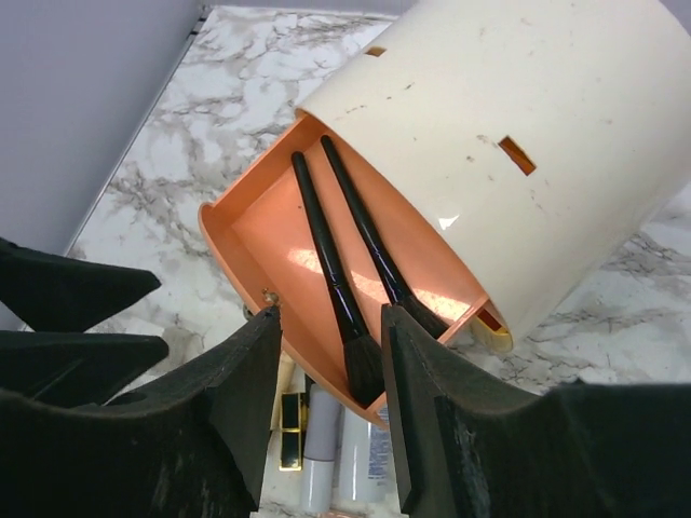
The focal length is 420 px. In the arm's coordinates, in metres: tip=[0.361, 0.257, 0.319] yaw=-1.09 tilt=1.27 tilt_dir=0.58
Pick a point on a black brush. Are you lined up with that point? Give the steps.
Black brush: at (361, 350)
Spot straight below the gripper: (438, 390)
Error right in the image ≈ -0.022 m
Error up in the image ≈ 0.009 m
Image right, in the arm's axes = (cos(yaw), sin(yaw)) = (cos(-1.09), sin(-1.09)) = (0.462, -0.887)
Image up, in the arm's axes = (-sin(yaw), cos(yaw)) = (0.887, 0.462)
Move = error right × image right + error up × image up = -0.022 × (0.462, -0.887) + 0.009 × (0.887, 0.462) = (-0.002, 0.024) m
Goal = tip + move = (0.361, 0.257) + (-0.002, 0.024) = (0.359, 0.281) m
Length of the move = √((-0.002)² + 0.024²) = 0.024 m
Lined up (within 0.02 m)? 0.024 ≥ 0.02, so no
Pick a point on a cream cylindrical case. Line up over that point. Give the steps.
Cream cylindrical case: at (529, 121)
Spot straight below the gripper: (438, 390)
Error right in the image ≈ 0.085 m
Error up in the image ≈ 0.105 m
Image right, in the arm's axes = (cos(yaw), sin(yaw)) = (cos(-1.09), sin(-1.09)) = (0.462, -0.887)
Image up, in the arm's axes = (-sin(yaw), cos(yaw)) = (0.887, 0.462)
Move = error right × image right + error up × image up = 0.085 × (0.462, -0.887) + 0.105 × (0.887, 0.462) = (0.132, -0.027) m
Goal = tip + move = (0.361, 0.257) + (0.132, -0.027) = (0.493, 0.230) m
Length of the move = √(0.132² + (-0.027)²) = 0.135 m
Already lined up (within 0.02 m)? 0.135 ≥ 0.02, so no
